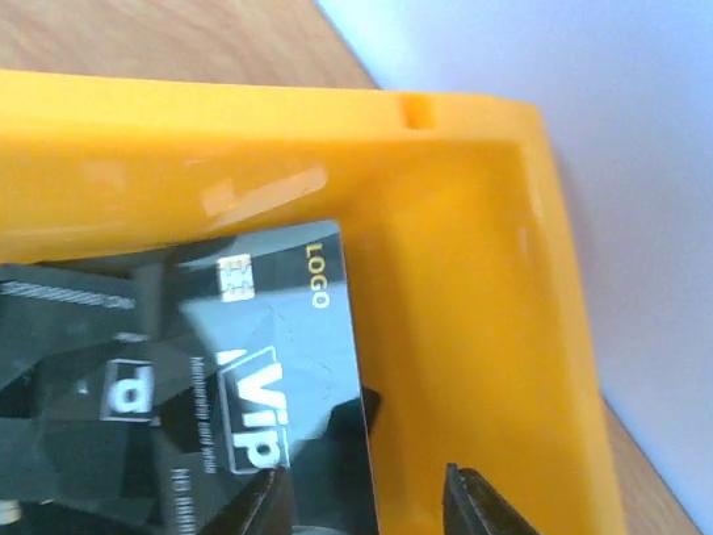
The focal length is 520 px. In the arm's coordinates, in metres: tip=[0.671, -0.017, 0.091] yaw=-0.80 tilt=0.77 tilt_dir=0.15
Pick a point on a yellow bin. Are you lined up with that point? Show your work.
Yellow bin: at (68, 167)
Spot straight below the gripper: (277, 462)
Offset right in the picture ≈ -0.052 m
Offset up in the picture ≈ 0.054 m
Picture right, in the arm's axes = (cos(yaw), sin(yaw)) = (cos(-0.80), sin(-0.80)) = (0.697, -0.717)
Picture up, in the arm's axes = (-sin(yaw), cos(yaw)) = (0.717, 0.697)
Move = offset right × picture right + offset up × picture up = -0.052 × (0.697, -0.717) + 0.054 × (0.717, 0.697) = (0.002, 0.075) m
Target = tip + move = (0.671, -0.017) + (0.002, 0.075) = (0.673, 0.058) m
Length of the move = √(0.002² + 0.075²) = 0.075 m
Lined up (within 0.02 m)? 0.075 ≥ 0.02, so no
